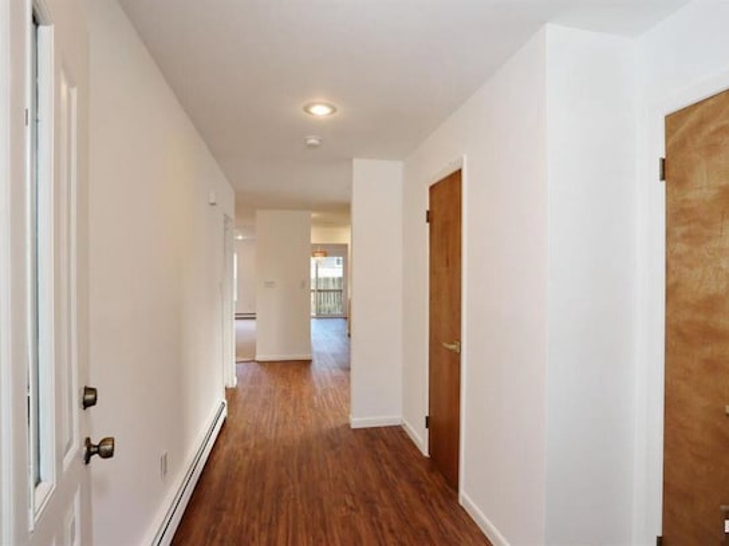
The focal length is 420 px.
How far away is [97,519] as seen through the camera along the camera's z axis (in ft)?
4.70

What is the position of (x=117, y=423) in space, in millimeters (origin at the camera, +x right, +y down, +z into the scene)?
(-918, 561, 1605)

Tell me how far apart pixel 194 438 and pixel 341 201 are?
3.65 m

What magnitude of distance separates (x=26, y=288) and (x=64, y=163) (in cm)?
37

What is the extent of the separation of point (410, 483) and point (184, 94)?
2733 mm

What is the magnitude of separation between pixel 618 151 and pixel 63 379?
2060 millimetres

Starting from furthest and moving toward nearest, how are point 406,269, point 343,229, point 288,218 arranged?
point 343,229 > point 288,218 > point 406,269

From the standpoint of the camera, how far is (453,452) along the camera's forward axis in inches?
107

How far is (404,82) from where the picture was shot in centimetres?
223

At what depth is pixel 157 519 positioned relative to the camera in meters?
2.05

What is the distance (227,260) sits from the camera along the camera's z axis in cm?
477

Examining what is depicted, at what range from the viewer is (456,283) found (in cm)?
266

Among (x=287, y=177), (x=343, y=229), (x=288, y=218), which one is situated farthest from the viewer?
(x=343, y=229)

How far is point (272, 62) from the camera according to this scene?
6.63 ft

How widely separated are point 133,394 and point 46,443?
3.33 ft

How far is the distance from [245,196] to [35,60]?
4730 millimetres

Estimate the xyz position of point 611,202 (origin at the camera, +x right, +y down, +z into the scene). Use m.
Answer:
(1.05, -0.30, 1.77)

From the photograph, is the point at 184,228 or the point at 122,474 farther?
the point at 184,228

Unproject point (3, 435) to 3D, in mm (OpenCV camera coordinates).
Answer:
(-511, 231, 616)

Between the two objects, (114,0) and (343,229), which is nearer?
(114,0)

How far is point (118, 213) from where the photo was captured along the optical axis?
160 cm

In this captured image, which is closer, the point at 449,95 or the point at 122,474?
the point at 122,474

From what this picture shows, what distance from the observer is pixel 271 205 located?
611cm
